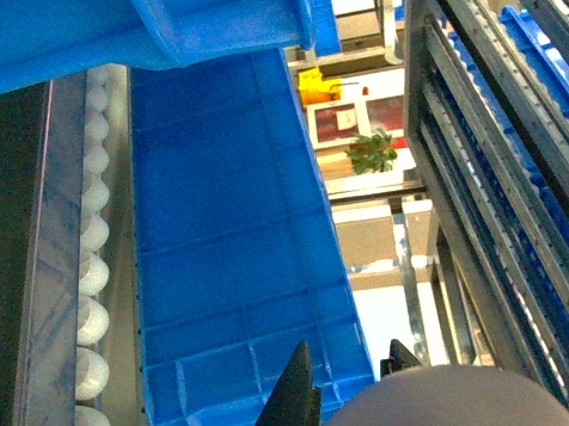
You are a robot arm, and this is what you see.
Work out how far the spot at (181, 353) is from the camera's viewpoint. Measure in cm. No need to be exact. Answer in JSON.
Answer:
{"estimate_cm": 30}
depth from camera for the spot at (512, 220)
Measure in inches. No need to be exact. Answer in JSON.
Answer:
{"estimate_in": 34}
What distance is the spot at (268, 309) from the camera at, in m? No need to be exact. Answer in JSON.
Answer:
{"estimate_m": 0.31}
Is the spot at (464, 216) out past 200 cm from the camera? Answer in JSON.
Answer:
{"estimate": false}
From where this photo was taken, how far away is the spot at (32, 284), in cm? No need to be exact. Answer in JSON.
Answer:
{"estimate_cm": 24}
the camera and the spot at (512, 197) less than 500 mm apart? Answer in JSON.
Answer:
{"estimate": false}
